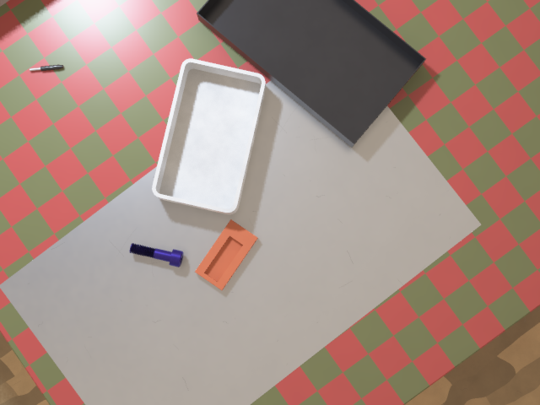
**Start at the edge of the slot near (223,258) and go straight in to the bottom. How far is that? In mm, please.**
7

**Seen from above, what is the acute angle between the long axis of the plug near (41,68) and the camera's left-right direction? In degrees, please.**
6

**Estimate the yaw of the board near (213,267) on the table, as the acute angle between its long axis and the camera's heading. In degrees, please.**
39

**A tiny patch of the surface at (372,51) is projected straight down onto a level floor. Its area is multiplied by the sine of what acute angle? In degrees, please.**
90

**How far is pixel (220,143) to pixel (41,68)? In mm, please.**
298

